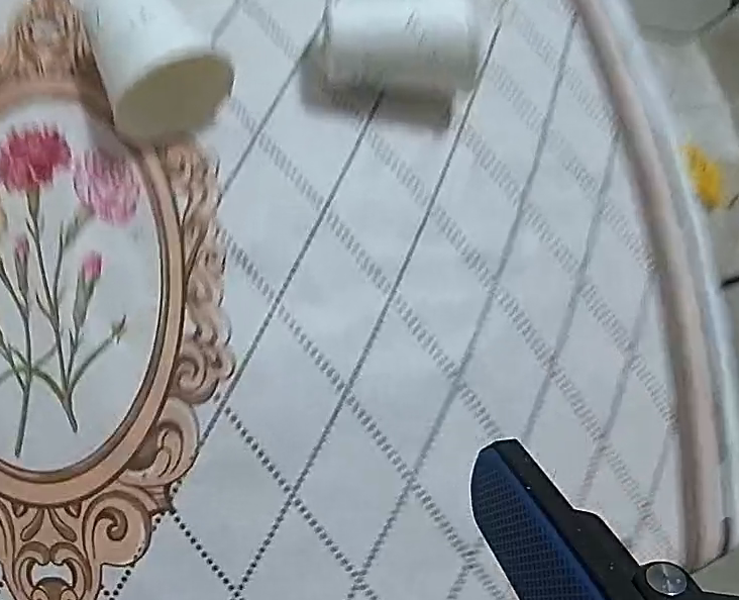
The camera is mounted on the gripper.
### How far would I have to move to get from the spot at pixel column 437, row 57 to the spot at pixel column 143, row 196 in a straight line? Answer in inches.
7.5 inches

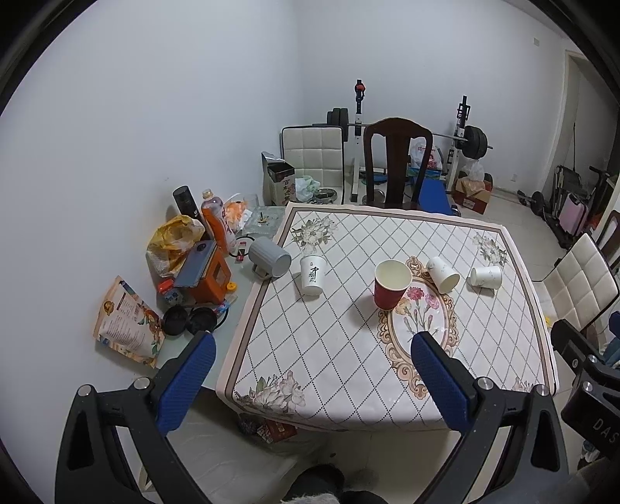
### How far would I have to move to get from the spot at pixel column 337, row 437 to the spot at pixel column 287, row 92 in a straight line? Answer in inches.
84.0 inches

